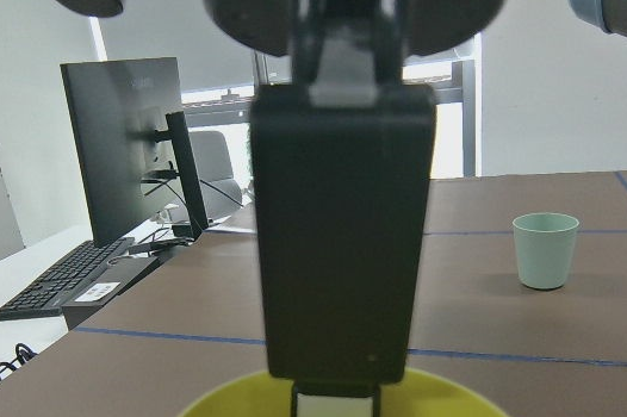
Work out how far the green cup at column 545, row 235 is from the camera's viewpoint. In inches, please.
26.9 in
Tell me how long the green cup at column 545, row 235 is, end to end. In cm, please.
10.3 cm
